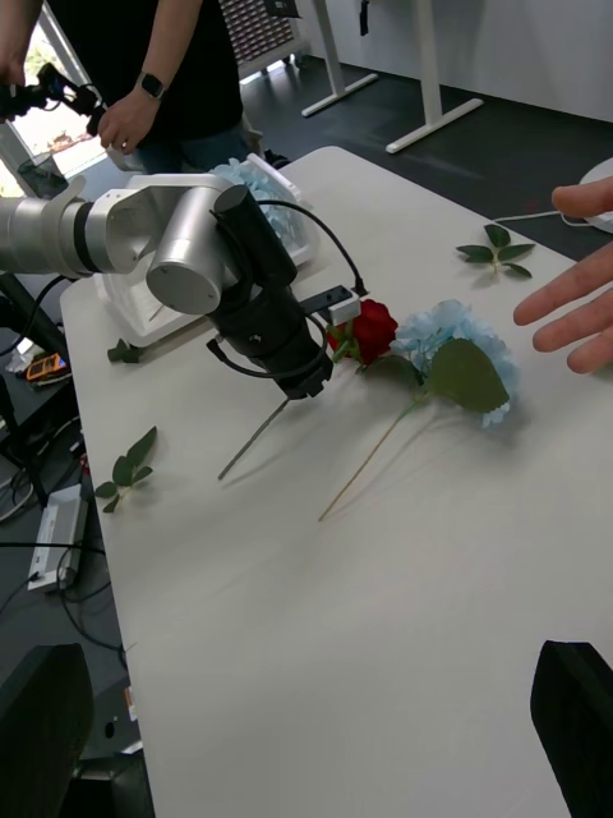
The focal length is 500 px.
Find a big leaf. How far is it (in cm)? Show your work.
Position in the image: (459, 371)
Opposite edges: (435, 358), (508, 394)
Apparent span = √((508 - 435)² + (394 - 358)²) = 81 px
Real span ≈ 8.5 cm
Depth = focal length × real span / apparent span = 500 × 8.5 / 81 = 52.5 cm
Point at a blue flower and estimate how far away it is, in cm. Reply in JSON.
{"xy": [420, 339], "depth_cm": 59.4}
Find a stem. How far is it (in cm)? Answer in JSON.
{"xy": [420, 399], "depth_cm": 61.2}
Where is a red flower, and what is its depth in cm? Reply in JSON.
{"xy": [376, 327], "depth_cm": 63.3}
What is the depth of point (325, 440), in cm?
62.0
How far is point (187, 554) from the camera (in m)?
0.576
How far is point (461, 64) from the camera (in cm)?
271.9
